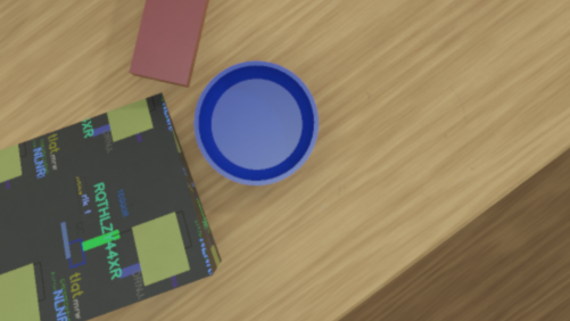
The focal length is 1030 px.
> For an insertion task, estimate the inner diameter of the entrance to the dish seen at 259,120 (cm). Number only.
6
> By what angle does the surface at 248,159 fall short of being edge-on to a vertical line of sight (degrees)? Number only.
90
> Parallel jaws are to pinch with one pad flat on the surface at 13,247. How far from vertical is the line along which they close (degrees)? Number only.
40
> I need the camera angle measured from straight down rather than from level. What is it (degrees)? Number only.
1
